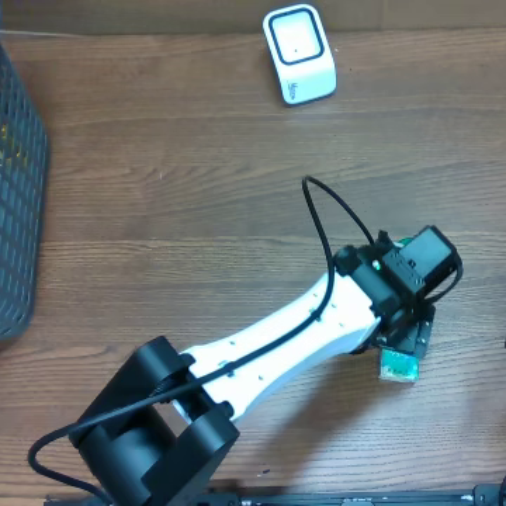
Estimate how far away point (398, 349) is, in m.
0.741
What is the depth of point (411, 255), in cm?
64.0
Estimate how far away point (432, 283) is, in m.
0.659
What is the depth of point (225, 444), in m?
0.418
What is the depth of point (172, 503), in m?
0.446
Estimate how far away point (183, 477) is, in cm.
42.5
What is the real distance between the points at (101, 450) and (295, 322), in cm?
16.8
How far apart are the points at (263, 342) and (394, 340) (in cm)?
29.0
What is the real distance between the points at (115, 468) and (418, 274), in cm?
32.7
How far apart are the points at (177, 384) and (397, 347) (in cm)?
33.7
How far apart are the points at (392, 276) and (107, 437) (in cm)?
27.4
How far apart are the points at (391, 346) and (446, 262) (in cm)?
13.9
